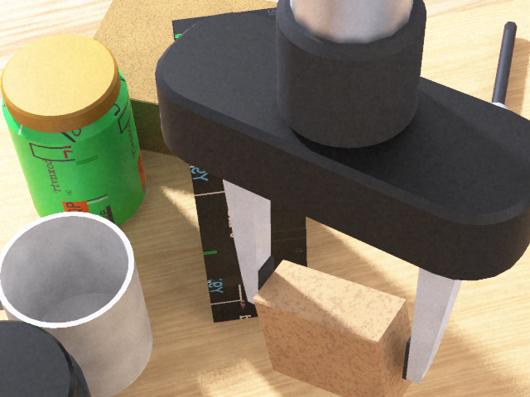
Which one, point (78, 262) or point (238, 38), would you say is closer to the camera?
point (238, 38)

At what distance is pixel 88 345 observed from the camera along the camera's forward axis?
0.638 metres

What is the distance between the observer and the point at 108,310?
62.5 centimetres

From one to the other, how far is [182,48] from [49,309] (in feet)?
1.082

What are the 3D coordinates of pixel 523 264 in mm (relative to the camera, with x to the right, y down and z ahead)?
(166, 42, 734)

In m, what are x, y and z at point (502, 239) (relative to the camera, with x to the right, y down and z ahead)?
(0.080, 0.014, 0.386)

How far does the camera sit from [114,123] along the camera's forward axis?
693mm

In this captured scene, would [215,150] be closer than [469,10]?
Yes

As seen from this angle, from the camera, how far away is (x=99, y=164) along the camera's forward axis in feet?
2.314

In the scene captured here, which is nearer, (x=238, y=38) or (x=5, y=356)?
(x=238, y=38)

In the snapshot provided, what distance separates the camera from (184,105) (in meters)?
0.418

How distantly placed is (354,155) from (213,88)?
0.061m

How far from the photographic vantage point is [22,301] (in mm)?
687

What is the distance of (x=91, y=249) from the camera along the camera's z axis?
2.264 feet

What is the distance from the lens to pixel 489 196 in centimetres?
38.3

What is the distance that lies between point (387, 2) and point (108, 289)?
40.9cm

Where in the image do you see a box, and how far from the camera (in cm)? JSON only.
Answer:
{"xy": [334, 332], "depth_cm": 49.4}

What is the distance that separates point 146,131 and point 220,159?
367mm
